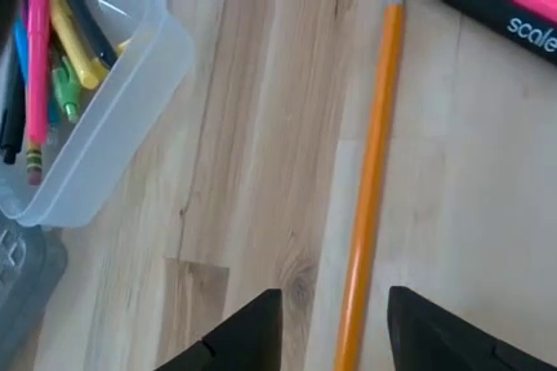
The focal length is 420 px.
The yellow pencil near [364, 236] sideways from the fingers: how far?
0.014 m to the right
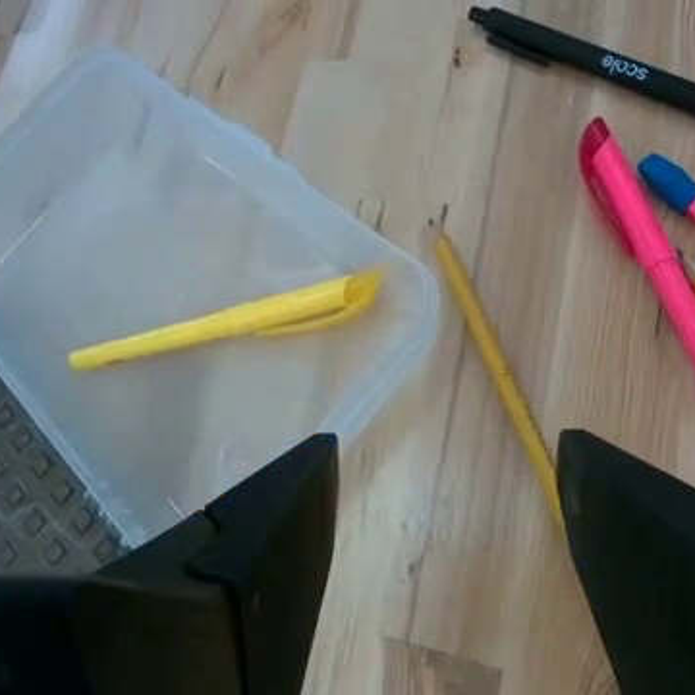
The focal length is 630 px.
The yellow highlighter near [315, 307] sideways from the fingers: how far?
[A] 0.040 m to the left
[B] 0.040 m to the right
[A]
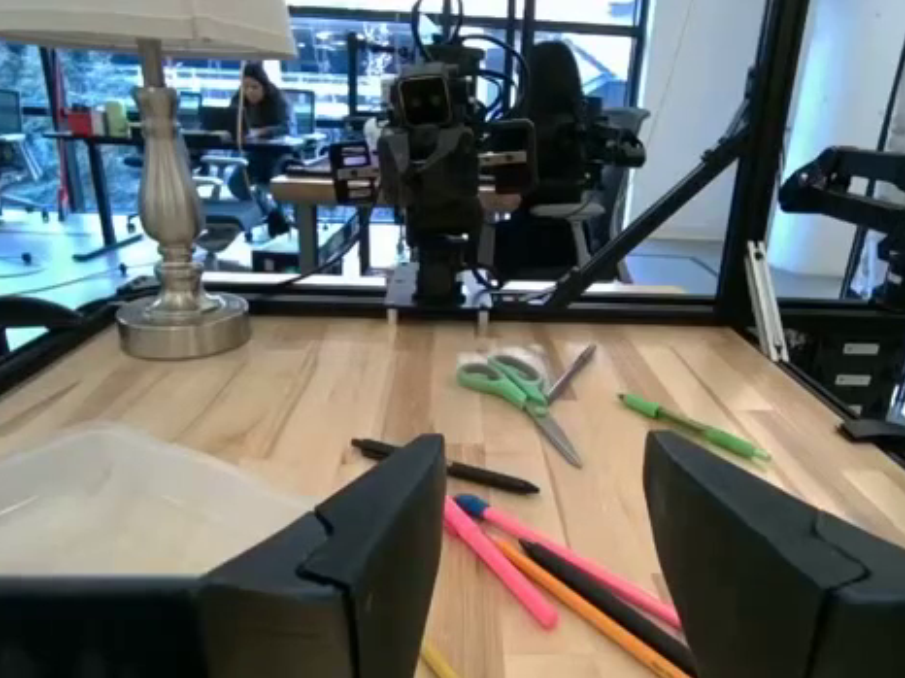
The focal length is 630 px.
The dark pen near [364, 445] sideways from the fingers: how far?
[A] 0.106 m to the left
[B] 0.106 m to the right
[A]
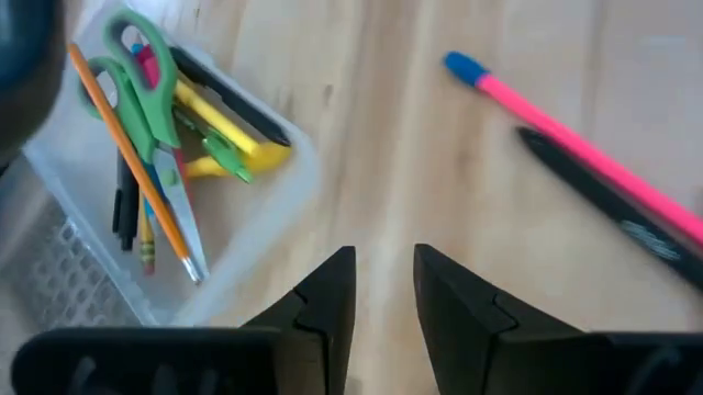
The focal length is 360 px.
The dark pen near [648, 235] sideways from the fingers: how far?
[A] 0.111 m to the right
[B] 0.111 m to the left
[A]
